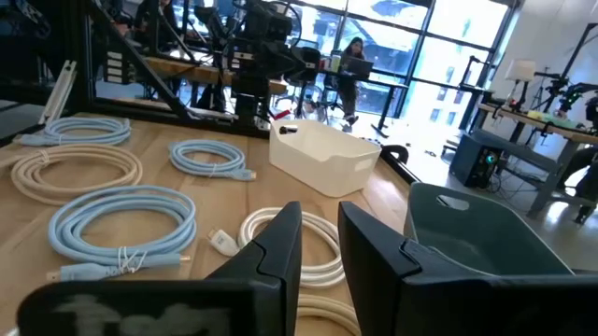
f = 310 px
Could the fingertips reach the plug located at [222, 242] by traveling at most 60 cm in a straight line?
Yes.
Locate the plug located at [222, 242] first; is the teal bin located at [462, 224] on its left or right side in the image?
Right.
